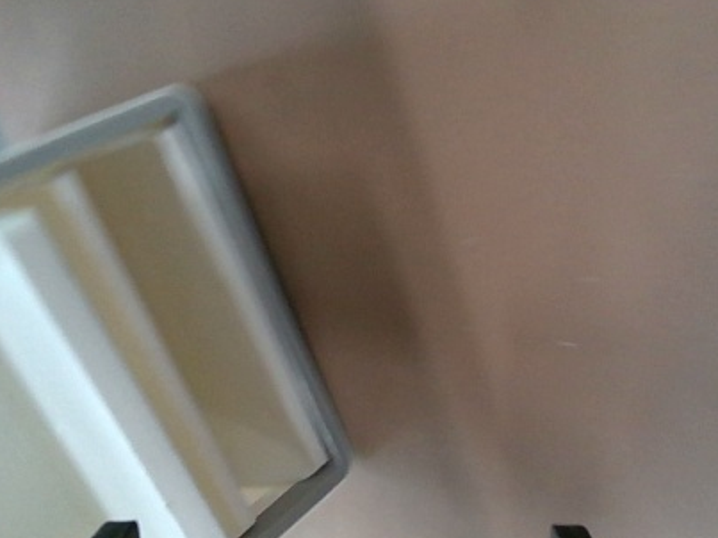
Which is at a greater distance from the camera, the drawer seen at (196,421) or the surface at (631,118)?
The drawer seen at (196,421).
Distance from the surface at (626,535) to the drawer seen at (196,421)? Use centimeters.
About 25.0 centimeters.
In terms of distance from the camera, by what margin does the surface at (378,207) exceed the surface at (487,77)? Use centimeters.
About 8.2 centimeters.
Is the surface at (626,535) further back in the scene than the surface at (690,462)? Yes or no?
Yes.
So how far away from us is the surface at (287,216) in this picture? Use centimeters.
About 40.0 centimeters.
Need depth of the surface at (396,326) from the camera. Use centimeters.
About 37.0 centimeters.
